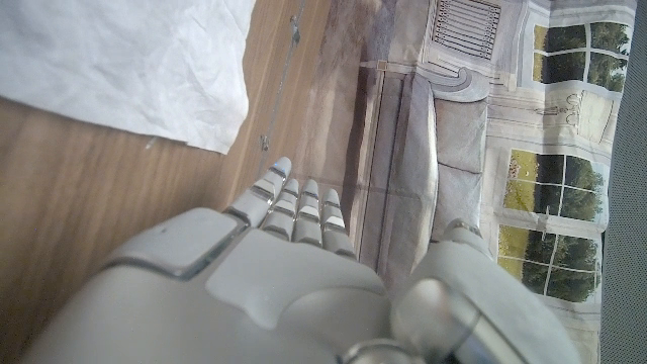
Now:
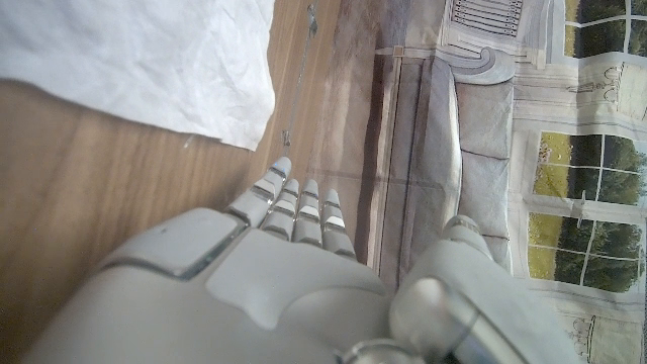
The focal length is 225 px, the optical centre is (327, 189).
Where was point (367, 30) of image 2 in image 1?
[352, 43]
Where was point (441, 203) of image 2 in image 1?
[418, 213]
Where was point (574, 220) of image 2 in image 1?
[539, 234]
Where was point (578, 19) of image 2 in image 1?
[545, 48]
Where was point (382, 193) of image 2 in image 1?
[362, 201]
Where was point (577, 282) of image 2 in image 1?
[541, 292]
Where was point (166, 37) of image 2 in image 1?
[127, 43]
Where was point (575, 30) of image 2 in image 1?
[543, 58]
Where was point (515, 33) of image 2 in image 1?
[489, 57]
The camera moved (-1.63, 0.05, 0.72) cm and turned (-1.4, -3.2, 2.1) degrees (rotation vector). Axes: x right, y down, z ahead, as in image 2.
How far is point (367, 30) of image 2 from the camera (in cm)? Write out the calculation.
Match in image 1: (352, 43)
Lens distortion: small, but non-square pixels can throw off triangulation
Depth ≈ 59.6 cm
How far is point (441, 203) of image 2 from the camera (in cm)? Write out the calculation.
Match in image 1: (418, 213)
Lens distortion: small
Without the rotation = (418, 213) rotated by (1.4, 3.2, -2.1) degrees = (434, 204)
Parallax in x = 434 − 441 = -7 px, too small to triangulate
Depth ≈ 54.8 cm
